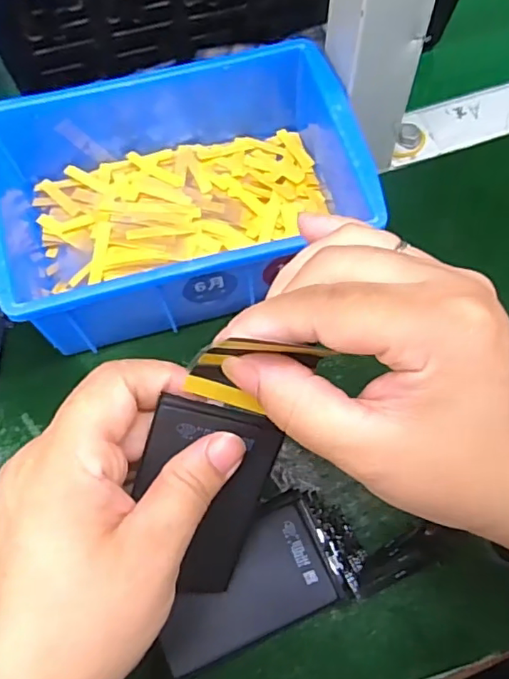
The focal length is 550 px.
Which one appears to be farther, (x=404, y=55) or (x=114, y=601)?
(x=404, y=55)

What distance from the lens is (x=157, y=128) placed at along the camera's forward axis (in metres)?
0.367

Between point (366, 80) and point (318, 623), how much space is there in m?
0.288

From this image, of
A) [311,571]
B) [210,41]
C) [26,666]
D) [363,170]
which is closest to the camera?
[26,666]

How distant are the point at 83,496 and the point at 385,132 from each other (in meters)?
0.295

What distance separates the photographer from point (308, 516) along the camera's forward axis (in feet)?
0.782

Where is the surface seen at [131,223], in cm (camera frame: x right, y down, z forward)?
(-7.0, -6.3, 33.8)

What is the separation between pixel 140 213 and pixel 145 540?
0.227 metres

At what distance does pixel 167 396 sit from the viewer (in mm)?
193

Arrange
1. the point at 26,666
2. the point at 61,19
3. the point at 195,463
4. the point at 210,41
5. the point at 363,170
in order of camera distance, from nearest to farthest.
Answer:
the point at 26,666 → the point at 195,463 → the point at 363,170 → the point at 61,19 → the point at 210,41

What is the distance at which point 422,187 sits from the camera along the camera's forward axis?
37.9 centimetres

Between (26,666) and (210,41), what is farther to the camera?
(210,41)

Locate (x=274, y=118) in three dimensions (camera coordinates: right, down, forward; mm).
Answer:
(14, -137, 380)

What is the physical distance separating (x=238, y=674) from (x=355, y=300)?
0.644 feet

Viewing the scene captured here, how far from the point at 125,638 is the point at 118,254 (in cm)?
22.3

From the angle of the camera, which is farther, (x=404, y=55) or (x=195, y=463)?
(x=404, y=55)

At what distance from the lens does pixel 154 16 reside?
35.5 cm

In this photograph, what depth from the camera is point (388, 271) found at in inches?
6.47

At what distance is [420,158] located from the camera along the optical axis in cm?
39.0

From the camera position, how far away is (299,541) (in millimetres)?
231

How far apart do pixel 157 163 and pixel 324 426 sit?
0.255 meters

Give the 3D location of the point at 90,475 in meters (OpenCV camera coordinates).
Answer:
(-0.048, 0.042, 0.163)

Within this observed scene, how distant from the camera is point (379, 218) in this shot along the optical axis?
0.945 ft
